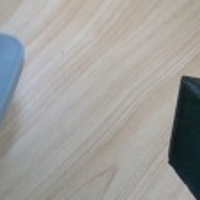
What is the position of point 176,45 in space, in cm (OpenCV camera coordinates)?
(5.0, -3.8, 28.3)

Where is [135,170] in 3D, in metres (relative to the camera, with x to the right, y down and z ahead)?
(0.018, 0.039, 0.216)

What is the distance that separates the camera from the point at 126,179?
8.31 inches

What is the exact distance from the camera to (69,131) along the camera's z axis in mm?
221

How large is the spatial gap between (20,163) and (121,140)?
6.0cm

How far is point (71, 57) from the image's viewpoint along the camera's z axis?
25.5cm

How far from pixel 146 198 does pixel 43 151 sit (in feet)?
0.194

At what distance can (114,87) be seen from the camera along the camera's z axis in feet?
0.813

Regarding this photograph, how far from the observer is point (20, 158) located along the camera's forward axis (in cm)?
20.4

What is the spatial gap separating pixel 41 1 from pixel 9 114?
0.104 m

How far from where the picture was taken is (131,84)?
9.93 inches

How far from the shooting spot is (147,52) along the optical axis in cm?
27.3

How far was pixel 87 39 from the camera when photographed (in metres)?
0.268

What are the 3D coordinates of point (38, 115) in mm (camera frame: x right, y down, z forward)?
(-37, 9, 222)

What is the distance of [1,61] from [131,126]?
8.6 centimetres

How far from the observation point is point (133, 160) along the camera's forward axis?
0.220 meters
